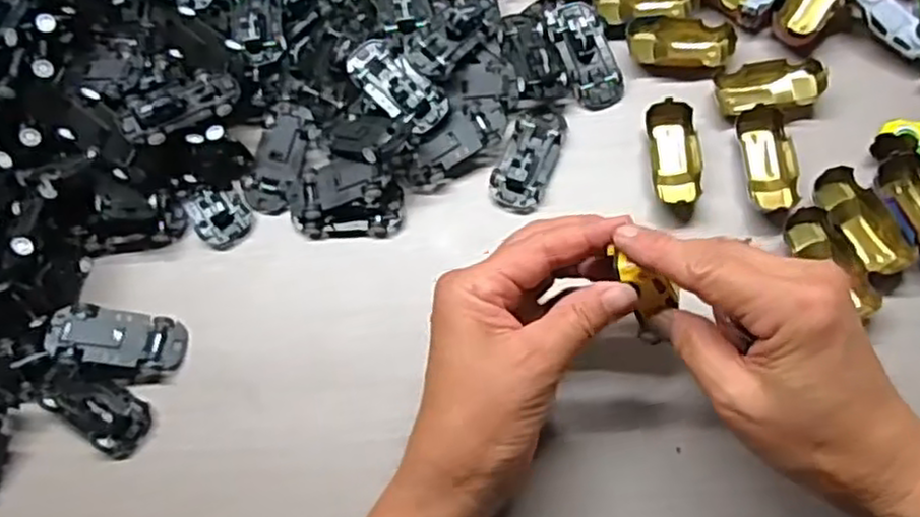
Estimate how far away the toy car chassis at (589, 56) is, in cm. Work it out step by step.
Endpoints: (564, 2), (606, 108)
Physical size ≈ 7.0 cm
Size in pixels = √((606 − 564)² + (108 − 2)²) = 114 px
Focal length ≈ 720 px
Distance from the camera = focal length × physical size / size in pixels = 720 × 7.0 / 114 = 44.2 cm
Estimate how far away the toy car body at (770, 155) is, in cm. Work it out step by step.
Endpoints: (758, 105), (780, 216)
Physical size ≈ 6.4 cm
Size in pixels = √((780 − 758)² + (216 − 105)²) = 113 px
Distance from the camera = focal length × physical size / size in pixels = 720 × 6.4 / 113 = 40.8 cm
